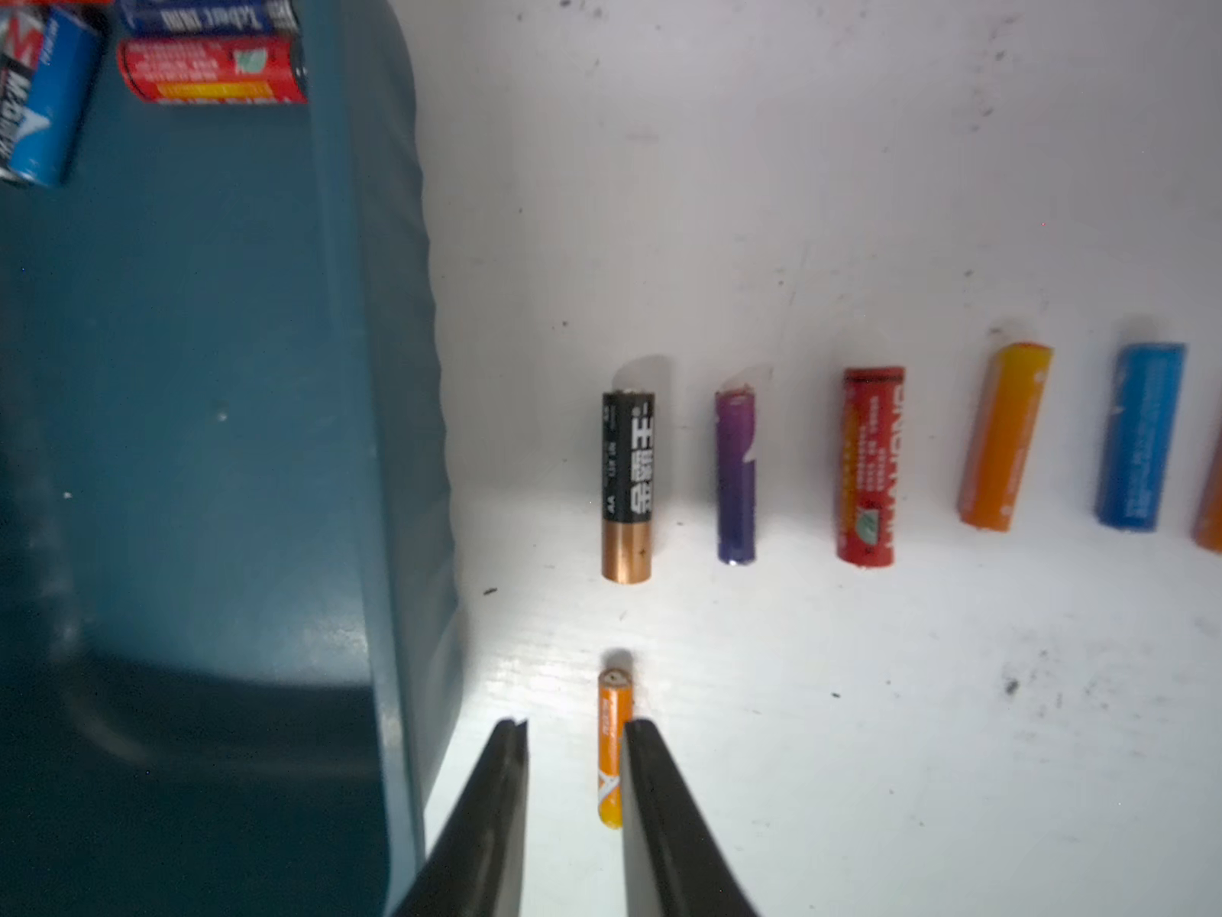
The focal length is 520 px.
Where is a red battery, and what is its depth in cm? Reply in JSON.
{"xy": [874, 387], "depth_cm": 12.3}
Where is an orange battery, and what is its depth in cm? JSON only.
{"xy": [1016, 380], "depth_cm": 12.2}
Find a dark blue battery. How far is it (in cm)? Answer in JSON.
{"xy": [1149, 367], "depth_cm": 11.9}
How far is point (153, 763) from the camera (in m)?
0.166
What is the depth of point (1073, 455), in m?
0.131
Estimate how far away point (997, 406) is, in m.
0.125
